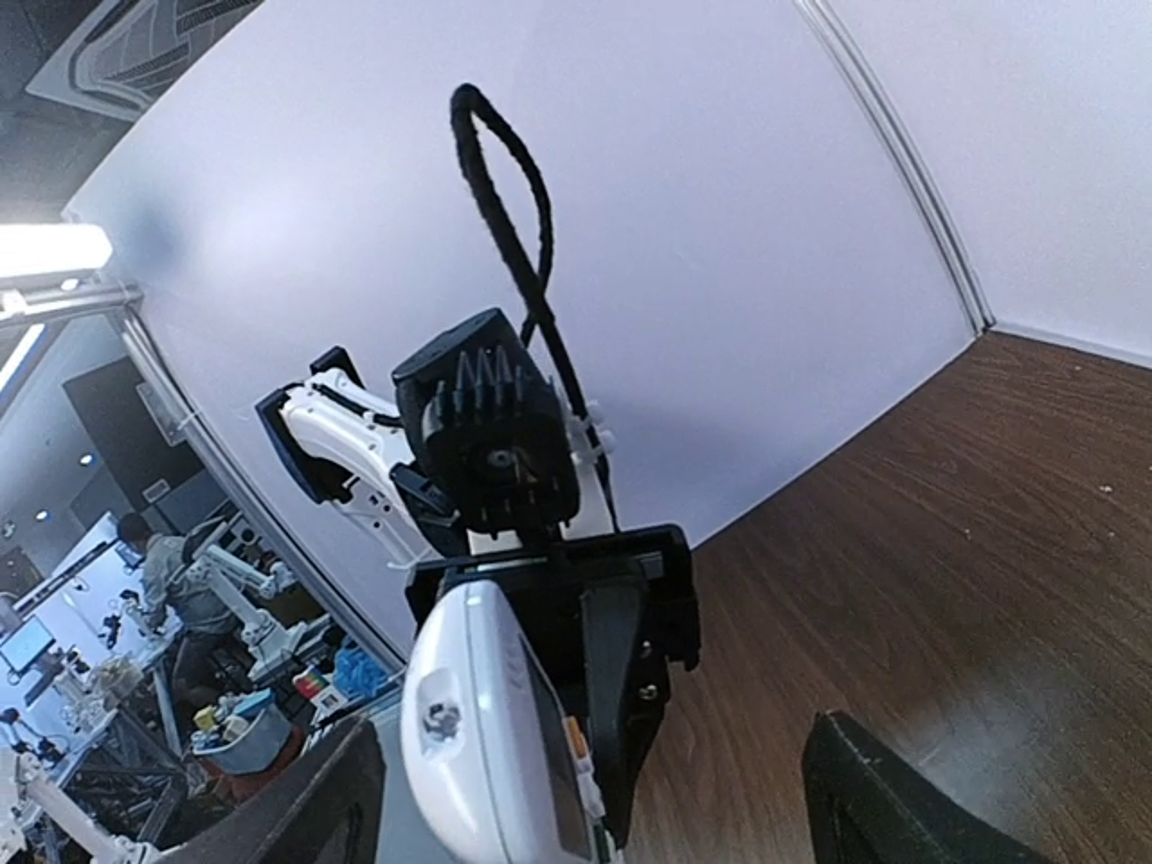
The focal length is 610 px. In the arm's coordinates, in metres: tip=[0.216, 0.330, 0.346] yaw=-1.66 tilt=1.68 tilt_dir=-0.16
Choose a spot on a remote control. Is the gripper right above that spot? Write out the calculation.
Remote control: at (483, 738)
Where the gripper would land: (594, 755)
Offset right in the picture: about 0.001 m
Offset up in the picture: about -0.019 m, ignoring height (the point only appears above the landing spot because of the viewpoint)
Picture right, in the arm's axes = (cos(yaw), sin(yaw)) = (cos(-1.66), sin(-1.66)) = (-0.089, -0.996)
Picture up, in the arm's axes = (-sin(yaw), cos(yaw)) = (0.996, -0.089)
Move = offset right * picture right + offset up * picture up = 0.001 * (-0.089, -0.996) + (-0.019) * (0.996, -0.089) = (-0.019, 0.001) m
New position = tip + move = (0.216, 0.330) + (-0.019, 0.001) = (0.197, 0.331) m
Distance to move = sqrt((-0.019)^2 + 0.001^2) = 0.019 m
Lined up (within 0.02 m)? 0.019 < 0.02, so yes
